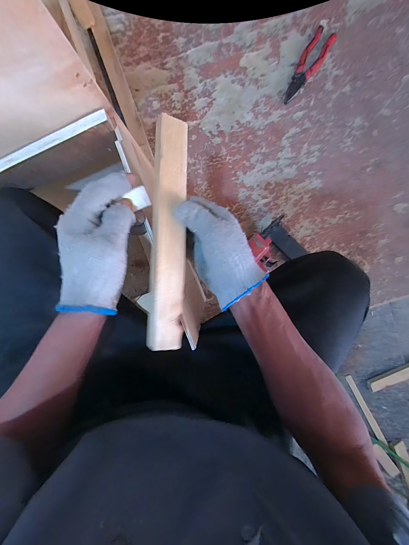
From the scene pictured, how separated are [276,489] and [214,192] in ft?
1.964

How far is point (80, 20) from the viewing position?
56.9cm

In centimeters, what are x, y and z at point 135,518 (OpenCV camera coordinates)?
(-5.3, 19.0, 18.1)

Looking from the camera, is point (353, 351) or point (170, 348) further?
point (353, 351)

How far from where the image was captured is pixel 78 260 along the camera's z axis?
0.229 m

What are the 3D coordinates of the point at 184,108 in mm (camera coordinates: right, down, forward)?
(-53, -434, 621)

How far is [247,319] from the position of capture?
29.4 cm

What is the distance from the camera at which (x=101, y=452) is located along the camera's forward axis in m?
0.227

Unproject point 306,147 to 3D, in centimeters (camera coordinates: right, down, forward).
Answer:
(27.0, -33.1, 62.3)

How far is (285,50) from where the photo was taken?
1.962ft

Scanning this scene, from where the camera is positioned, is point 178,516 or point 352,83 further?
point 352,83

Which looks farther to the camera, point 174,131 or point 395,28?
point 395,28

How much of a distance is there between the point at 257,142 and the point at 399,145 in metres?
0.369

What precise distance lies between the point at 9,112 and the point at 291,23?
2.316 feet

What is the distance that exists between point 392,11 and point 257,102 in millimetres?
380

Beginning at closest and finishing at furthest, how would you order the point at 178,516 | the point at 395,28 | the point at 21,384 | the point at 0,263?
the point at 178,516, the point at 21,384, the point at 0,263, the point at 395,28

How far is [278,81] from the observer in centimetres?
60.8

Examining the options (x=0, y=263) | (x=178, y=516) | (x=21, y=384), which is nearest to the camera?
(x=178, y=516)

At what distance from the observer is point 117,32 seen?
0.595 m

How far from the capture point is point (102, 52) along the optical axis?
584mm

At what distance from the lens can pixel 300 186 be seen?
63.3 centimetres

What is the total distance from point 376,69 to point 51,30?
74.9 centimetres

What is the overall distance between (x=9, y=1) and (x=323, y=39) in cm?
70.8
